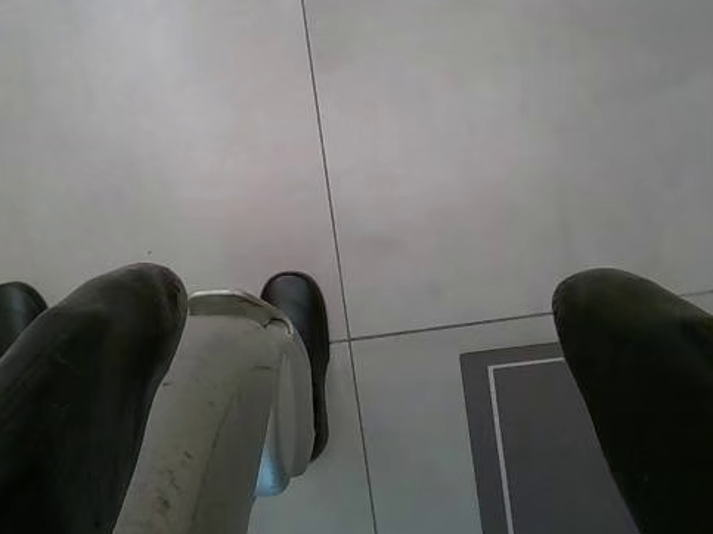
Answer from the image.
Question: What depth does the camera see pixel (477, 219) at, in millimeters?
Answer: 627 mm

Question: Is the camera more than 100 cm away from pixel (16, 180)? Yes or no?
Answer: no

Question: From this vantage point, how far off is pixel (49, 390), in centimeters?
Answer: 6.3 cm

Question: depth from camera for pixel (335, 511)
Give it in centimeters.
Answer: 65.7 cm

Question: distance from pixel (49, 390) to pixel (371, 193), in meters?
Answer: 0.567 m

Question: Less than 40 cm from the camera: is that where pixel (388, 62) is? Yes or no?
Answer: no

